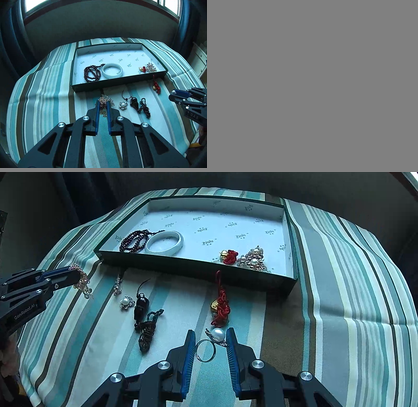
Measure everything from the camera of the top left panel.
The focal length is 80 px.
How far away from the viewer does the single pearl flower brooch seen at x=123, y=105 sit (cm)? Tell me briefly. Somewhere near 18.6 cm.
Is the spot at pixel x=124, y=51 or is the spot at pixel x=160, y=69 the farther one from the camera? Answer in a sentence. It's the spot at pixel x=124, y=51.
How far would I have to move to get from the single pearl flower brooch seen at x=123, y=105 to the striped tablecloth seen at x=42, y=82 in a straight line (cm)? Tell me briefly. Roughly 29.4 cm in a straight line.
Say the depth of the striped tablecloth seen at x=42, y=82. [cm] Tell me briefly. Around 24.2 cm.
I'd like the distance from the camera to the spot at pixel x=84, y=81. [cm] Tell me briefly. Somewhere near 24.0 cm.
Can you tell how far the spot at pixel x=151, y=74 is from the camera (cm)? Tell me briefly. Estimated at 21.5 cm.
